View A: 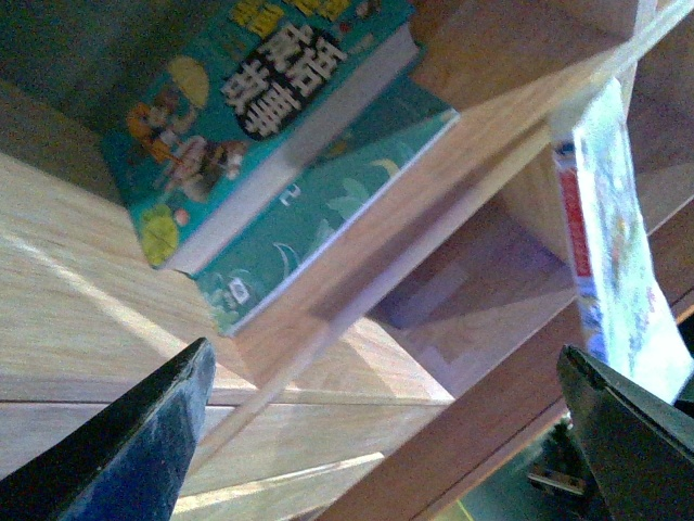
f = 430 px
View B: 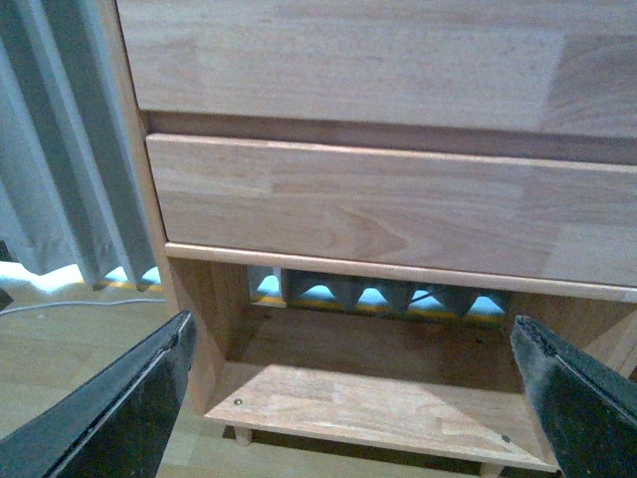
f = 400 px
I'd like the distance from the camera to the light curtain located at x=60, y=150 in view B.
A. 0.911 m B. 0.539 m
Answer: A. 0.911 m
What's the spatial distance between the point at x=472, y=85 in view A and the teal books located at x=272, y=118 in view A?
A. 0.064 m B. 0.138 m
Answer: B. 0.138 m
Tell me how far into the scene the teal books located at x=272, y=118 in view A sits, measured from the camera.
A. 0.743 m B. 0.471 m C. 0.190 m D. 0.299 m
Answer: D. 0.299 m
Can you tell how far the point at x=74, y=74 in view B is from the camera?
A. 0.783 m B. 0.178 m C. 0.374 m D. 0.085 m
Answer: A. 0.783 m
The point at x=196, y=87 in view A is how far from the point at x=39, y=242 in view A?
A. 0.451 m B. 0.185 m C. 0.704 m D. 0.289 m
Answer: B. 0.185 m
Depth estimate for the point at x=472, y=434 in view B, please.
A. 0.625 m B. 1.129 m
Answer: A. 0.625 m
